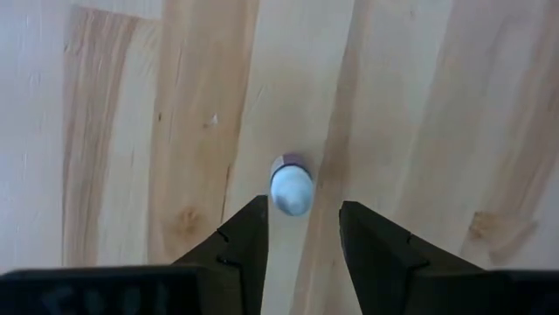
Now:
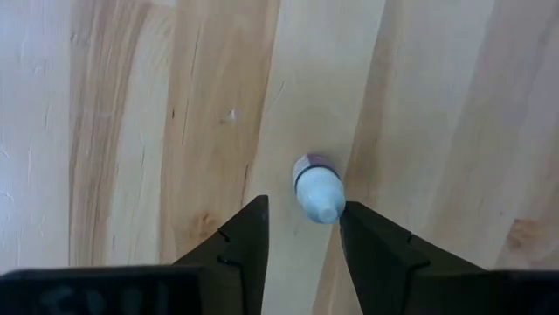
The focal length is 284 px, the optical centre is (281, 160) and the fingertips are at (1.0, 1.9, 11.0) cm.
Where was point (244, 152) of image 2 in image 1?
[226, 153]
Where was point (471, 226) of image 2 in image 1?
[435, 218]
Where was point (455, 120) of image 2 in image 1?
[418, 121]
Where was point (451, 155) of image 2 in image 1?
[415, 153]
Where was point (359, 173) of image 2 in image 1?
[332, 171]
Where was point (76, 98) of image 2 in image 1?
[69, 104]
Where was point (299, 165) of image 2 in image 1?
[275, 165]
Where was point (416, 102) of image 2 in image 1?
[382, 105]
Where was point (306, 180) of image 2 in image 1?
[279, 177]
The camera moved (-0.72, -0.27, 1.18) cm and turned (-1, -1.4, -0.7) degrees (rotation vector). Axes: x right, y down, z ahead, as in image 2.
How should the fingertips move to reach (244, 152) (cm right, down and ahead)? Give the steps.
In image 1: (226, 153)
Lens distortion: small
With the camera's turn undone = (226, 153) rotated by (1, 1.4, 0.7) degrees = (233, 147)
Shift in x = 233 - 244 = -11 px
Pixels from centre = 233 - 281 = -48 px
Depth = (focal length * move right - pixels from centre * move ahead) / shift = (284 * (-0.72) - (-48) * 1.18) / (-11) = (-204.48 - (-56.64)) / (-11) = -147.84 / (-11) = 13.4 cm
Right of the camera = (x - centre x) * depth / focal length = (244 - 281) * 13.4 / 284 = -1.7 cm
Down from the camera = (y - centre y) * depth / focal length = (152 - 160) * 13.4 / 284 = -0.4 cm
Offset = (right, down, depth) - fingertips = (-1.7, -0.4, 13.4) - (1.0, 1.9, 11.0) = (-2.7, -2.3, 2.4) cm
Between the fingers? no
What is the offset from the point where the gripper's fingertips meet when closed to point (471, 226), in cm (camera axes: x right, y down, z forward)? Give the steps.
In image 1: (435, 218)
Lens distortion: small
With the camera's turn undone = (435, 218) rotated by (1, 1.4, 0.7) degrees = (443, 216)
Shift in x = 443 - 471 = -28 px
Pixels from centre = 443 - 281 = 162 px
Depth = (focal length * move right - pixels from centre * move ahead) / shift = (284 * (-0.72) - 162 * 1.18) / (-28) = (-204.48 - 191.16) / (-28) = -395.64 / (-28) = 14.1 cm
Right of the camera = (x - centre x) * depth / focal length = (471 - 281) * 14.1 / 284 = 9.4 cm
Down from the camera = (y - centre y) * depth / focal length = (226 - 160) * 14.1 / 284 = 3.3 cm
Offset = (right, down, depth) - fingertips = (9.4, 3.3, 14.1) - (1.0, 1.9, 11.0) = (8.4, 1.4, 3.1) cm
Between the fingers? no
